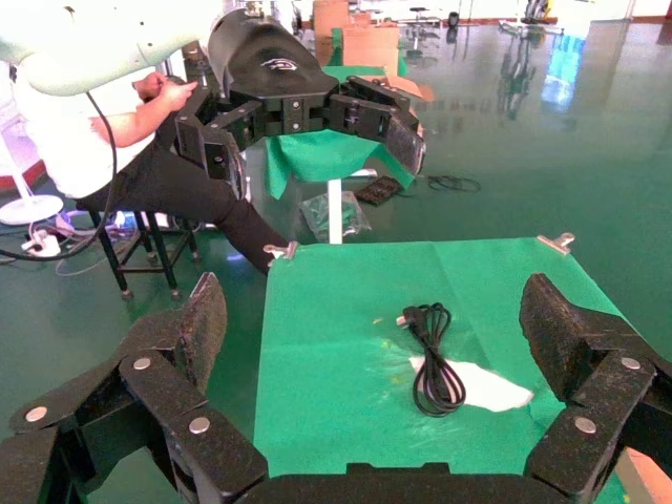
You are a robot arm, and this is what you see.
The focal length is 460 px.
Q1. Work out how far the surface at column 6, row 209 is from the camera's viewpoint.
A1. Around 223.6cm.

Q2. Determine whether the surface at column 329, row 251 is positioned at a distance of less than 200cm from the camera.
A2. Yes.

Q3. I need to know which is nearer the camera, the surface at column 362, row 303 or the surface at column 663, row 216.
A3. The surface at column 362, row 303.

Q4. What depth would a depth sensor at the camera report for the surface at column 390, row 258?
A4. Around 88.6cm.

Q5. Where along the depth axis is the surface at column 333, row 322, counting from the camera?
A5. Around 74.0cm.

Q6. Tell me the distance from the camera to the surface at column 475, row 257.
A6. Around 88.3cm.

